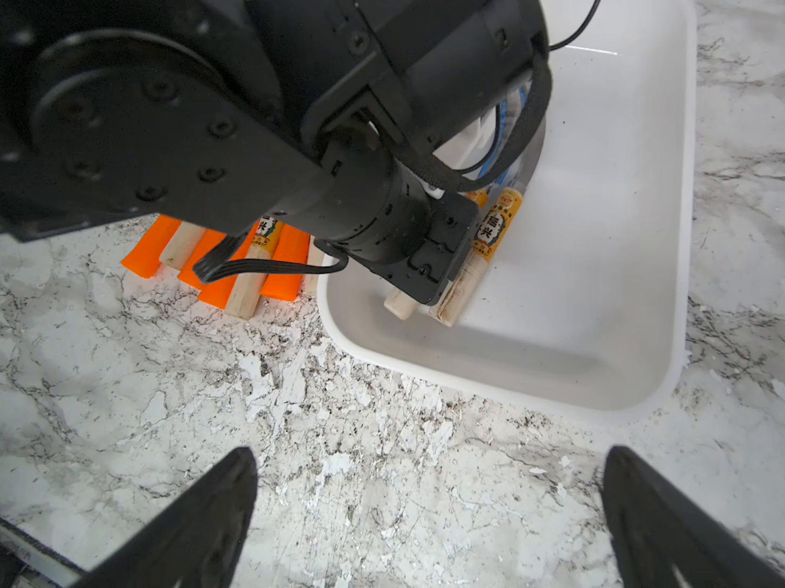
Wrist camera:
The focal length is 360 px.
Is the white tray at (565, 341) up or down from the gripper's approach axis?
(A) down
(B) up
(A)
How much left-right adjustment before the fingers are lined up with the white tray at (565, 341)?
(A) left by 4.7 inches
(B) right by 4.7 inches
(B)
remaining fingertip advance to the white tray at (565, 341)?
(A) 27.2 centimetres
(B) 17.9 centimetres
(B)
